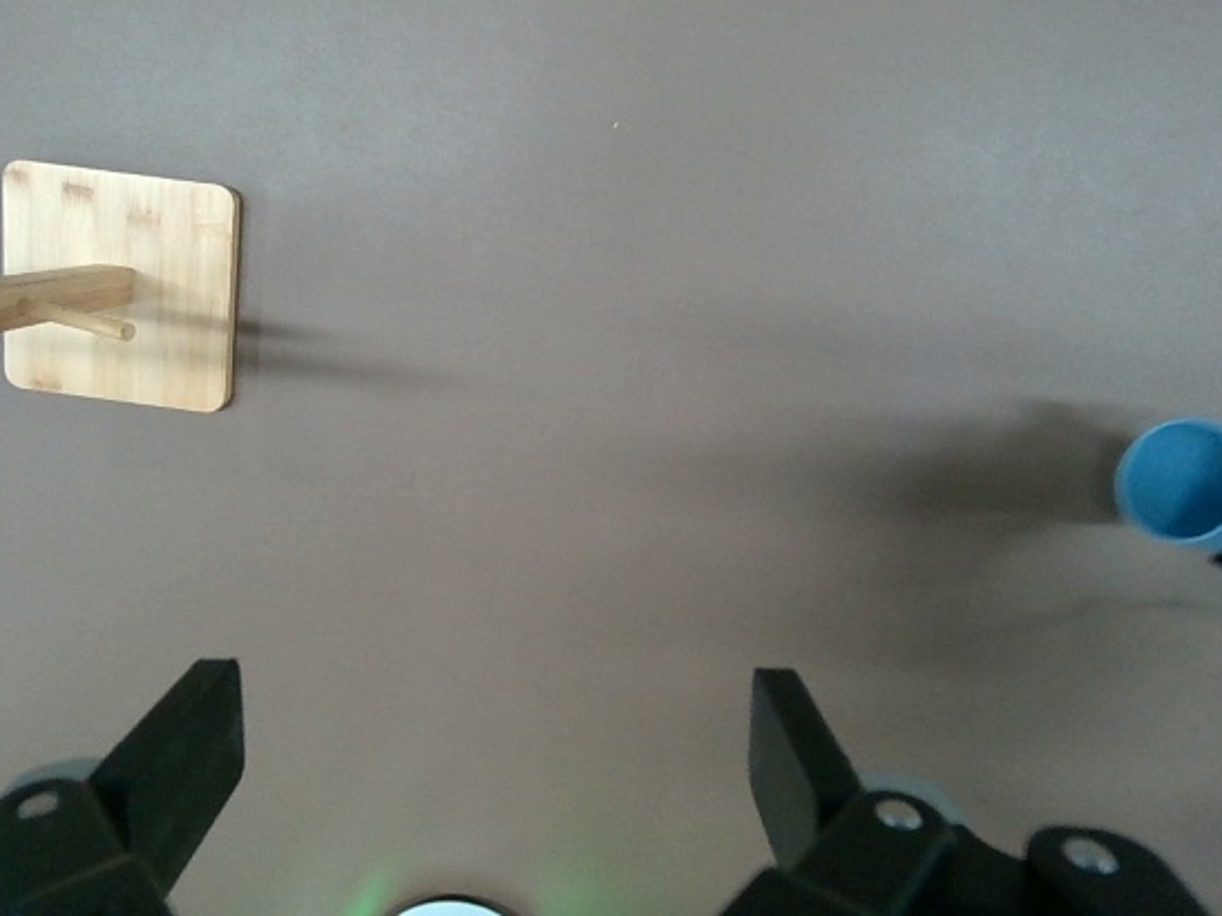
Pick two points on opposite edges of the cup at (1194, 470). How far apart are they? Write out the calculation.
Physical size ~ 7.9 cm
Endpoints: (1182, 543), (1203, 420)
Size in pixels = sqrt((1203 - 1182)**2 + (543 - 420)**2) = 125 px
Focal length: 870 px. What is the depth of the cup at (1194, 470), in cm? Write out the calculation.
Depth = focal length * physical size / size in pixels = 870 * 7.9 / 125 = 55.0 cm
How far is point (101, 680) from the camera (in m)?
0.67
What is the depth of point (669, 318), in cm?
60.3
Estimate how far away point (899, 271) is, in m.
0.59
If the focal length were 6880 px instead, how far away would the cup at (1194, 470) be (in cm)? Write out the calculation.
Depth = focal length * physical size / size in pixels = 6880 * 7.9 / 125 = 434.8 cm
